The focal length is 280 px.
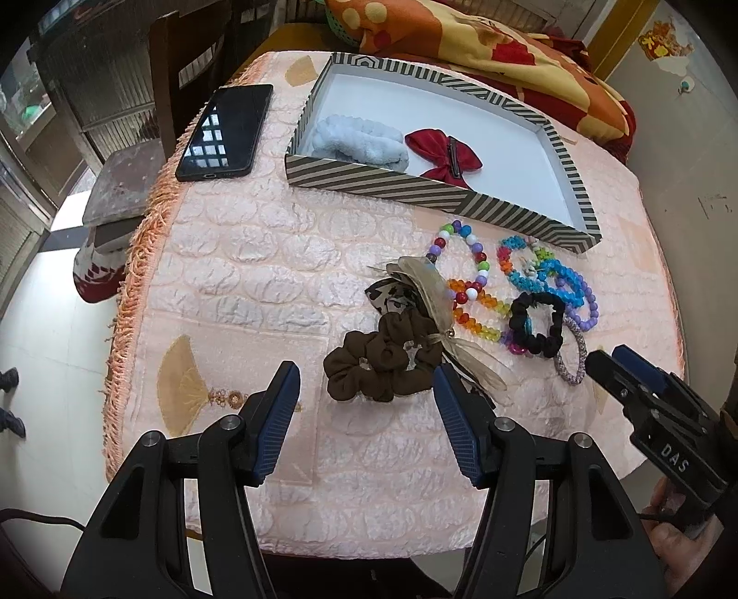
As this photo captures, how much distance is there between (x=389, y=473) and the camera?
161mm

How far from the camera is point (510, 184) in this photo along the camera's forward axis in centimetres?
26.5

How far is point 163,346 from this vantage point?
0.158 m

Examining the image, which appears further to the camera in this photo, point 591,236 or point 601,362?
point 591,236

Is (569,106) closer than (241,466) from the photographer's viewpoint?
No

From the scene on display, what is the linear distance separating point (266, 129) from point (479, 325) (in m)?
0.267

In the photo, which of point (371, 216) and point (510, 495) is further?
point (371, 216)

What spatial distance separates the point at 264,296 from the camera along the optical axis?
0.609 feet

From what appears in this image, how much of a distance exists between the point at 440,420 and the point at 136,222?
2.341ft

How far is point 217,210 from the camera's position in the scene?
0.643 ft

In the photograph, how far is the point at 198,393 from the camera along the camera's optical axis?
15.4 centimetres

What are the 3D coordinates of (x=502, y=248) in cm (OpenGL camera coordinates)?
(12.1, 4.7, -22.6)

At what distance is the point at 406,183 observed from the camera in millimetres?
203

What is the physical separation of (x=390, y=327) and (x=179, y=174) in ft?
0.736

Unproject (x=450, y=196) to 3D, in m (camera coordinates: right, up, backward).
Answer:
(0.069, 0.084, -0.210)

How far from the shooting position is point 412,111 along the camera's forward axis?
0.909 feet

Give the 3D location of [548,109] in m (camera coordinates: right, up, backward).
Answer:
(0.318, 0.332, -0.331)

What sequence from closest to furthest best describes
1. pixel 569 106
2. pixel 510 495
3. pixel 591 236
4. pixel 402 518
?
pixel 510 495 < pixel 402 518 < pixel 591 236 < pixel 569 106

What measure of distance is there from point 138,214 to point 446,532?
0.761 m

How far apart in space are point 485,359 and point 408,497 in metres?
0.115

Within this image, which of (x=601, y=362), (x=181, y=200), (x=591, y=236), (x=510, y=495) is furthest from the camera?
(x=591, y=236)

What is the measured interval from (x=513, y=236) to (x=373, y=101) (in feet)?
0.717

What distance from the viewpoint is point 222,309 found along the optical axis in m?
0.176
